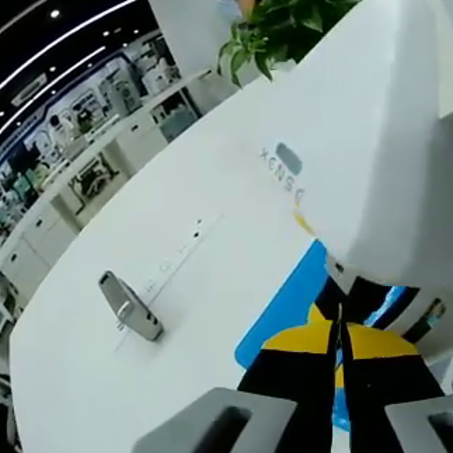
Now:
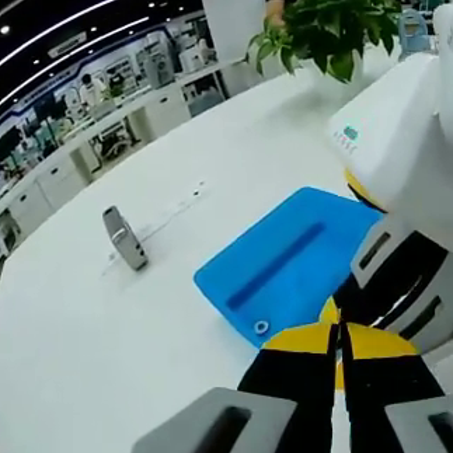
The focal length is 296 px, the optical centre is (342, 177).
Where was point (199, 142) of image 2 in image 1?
[184, 171]
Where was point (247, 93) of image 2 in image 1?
[223, 105]
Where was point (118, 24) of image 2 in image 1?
[76, 59]
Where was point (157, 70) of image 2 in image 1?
[123, 98]
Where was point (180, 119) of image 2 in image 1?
[156, 146]
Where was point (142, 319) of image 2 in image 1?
[179, 399]
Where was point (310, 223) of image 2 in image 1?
hidden
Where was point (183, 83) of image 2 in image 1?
[150, 106]
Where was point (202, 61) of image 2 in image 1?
[166, 80]
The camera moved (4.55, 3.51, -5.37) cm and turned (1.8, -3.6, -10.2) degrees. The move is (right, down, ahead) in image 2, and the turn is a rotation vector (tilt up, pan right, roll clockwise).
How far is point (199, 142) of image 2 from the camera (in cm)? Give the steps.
In image 1: (184, 171)
Lens distortion: too large to triangulate
Estimated depth ≈ 72.6 cm
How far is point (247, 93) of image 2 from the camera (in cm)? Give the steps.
In image 1: (223, 105)
Lens distortion: too large to triangulate
Estimated depth ≈ 107.5 cm
